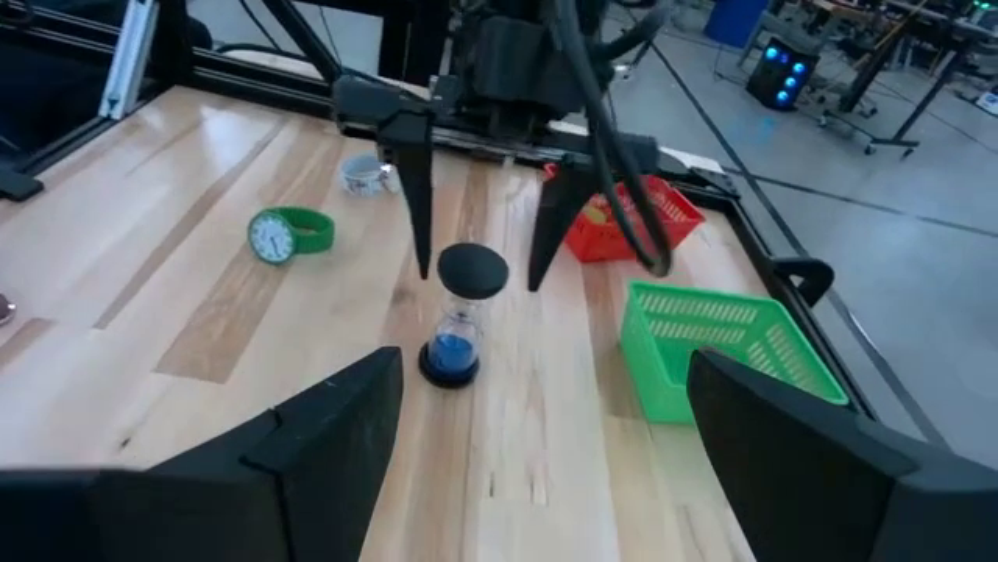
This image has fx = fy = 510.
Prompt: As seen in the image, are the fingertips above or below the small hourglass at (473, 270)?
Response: below

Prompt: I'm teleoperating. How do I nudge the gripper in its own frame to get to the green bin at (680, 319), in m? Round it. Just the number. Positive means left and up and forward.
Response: -0.15, -0.13, 0.32

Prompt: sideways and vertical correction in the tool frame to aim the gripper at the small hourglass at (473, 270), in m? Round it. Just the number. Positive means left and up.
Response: 0.03, -0.05

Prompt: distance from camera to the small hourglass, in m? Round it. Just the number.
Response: 0.32

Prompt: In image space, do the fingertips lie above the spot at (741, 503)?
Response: yes

